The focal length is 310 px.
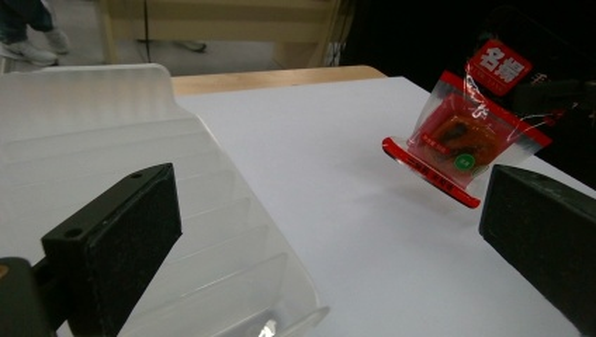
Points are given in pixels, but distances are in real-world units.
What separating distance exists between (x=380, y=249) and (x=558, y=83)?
0.197 metres

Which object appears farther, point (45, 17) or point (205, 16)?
point (45, 17)

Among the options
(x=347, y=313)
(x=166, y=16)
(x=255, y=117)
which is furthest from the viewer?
(x=166, y=16)

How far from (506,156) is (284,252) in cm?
21.7

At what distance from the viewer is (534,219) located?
0.236ft

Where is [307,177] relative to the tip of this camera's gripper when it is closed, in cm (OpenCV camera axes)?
(0.0, 0.2, 21.3)

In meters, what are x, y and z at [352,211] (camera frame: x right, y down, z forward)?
(0.053, 0.042, 0.303)

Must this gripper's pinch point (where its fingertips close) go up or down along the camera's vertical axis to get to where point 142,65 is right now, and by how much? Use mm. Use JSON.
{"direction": "up", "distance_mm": 92}

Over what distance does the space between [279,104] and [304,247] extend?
0.240 metres

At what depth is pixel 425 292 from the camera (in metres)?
0.248

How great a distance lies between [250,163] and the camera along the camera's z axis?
1.066ft

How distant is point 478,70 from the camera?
259 millimetres

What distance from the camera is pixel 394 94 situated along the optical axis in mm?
545

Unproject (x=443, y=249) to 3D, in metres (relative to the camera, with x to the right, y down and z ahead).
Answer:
(0.138, 0.077, 0.290)

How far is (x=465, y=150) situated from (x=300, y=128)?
198 millimetres

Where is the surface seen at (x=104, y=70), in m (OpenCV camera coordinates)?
(-0.149, -0.075, 0.233)

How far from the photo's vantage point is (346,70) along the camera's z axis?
65.0cm

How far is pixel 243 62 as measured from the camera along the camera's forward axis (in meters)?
2.229

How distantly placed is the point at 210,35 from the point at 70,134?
1.436 m

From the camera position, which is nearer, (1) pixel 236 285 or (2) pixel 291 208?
(1) pixel 236 285

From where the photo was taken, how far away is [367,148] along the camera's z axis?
1.302 ft

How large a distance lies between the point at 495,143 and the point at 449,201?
101 mm

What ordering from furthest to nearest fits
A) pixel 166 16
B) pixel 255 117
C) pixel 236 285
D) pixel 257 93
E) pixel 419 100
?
pixel 166 16 > pixel 419 100 > pixel 257 93 > pixel 255 117 > pixel 236 285

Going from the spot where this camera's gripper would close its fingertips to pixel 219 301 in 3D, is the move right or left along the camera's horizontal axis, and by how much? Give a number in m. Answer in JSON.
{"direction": "left", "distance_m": 0.053}

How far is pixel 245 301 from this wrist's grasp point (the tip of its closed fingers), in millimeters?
112

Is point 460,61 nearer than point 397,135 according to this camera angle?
Yes

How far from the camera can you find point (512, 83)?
0.832 ft
